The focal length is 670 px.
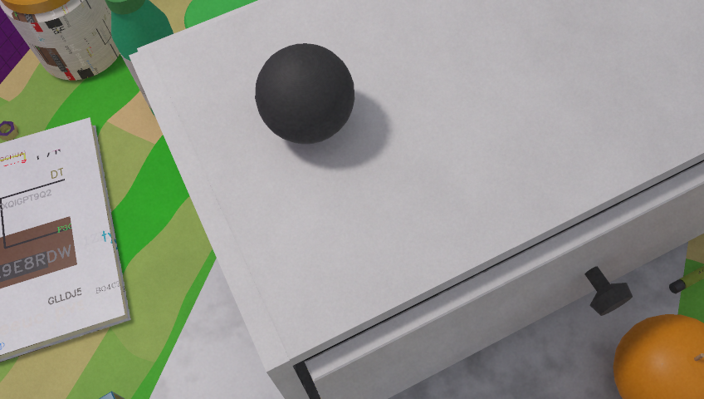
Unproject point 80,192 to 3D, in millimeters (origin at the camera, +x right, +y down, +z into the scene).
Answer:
(-237, -6, 587)

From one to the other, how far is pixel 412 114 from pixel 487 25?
8.5cm

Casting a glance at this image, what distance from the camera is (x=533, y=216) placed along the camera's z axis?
0.37 metres

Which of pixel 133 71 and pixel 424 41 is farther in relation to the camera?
pixel 133 71

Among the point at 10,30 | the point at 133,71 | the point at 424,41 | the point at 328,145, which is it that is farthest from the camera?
the point at 10,30

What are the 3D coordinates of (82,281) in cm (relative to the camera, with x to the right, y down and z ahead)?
(-21.9, 6.7, 54.8)

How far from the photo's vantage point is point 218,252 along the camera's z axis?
37.2cm

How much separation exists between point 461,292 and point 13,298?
37.7cm

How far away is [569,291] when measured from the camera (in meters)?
0.48

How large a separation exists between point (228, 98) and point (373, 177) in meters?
0.11

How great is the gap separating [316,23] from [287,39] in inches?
0.89

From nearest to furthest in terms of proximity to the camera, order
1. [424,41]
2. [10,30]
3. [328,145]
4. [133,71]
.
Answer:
1. [328,145]
2. [424,41]
3. [133,71]
4. [10,30]

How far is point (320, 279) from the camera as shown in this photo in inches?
14.27

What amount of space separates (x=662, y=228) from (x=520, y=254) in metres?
0.13

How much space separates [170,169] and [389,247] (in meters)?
0.31

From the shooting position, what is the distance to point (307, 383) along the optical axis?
1.650 feet

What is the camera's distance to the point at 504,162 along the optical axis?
1.281 feet

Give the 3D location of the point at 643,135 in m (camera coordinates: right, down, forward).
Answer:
(0.171, -0.038, 0.395)

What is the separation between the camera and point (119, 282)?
1.793ft

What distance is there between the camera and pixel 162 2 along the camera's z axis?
0.70 metres

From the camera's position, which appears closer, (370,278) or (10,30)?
(370,278)

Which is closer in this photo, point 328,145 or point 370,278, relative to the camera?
point 370,278

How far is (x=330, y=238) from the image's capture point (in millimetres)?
373
